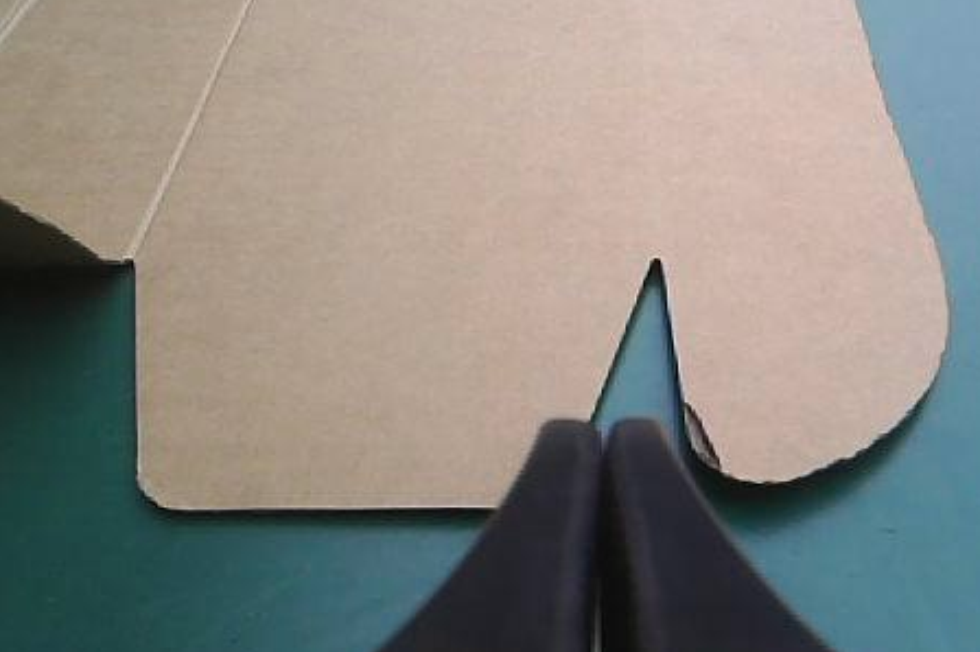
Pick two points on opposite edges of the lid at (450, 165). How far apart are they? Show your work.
Physical size ≈ 27.7 cm
Endpoints: (176, 177), (900, 147)
Size in pixels = √((900 − 176)² + (177 − 147)²) = 725 px
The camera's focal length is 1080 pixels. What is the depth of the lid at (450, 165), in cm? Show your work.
Depth = focal length × physical size / size in pixels = 1080 × 27.7 / 725 = 41.3 cm
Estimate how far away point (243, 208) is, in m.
0.389
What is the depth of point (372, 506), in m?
0.303
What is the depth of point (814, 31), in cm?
49.1
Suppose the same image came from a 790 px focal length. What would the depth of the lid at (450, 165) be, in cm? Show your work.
Depth = focal length × physical size / size in pixels = 790 × 27.7 / 725 = 30.2 cm
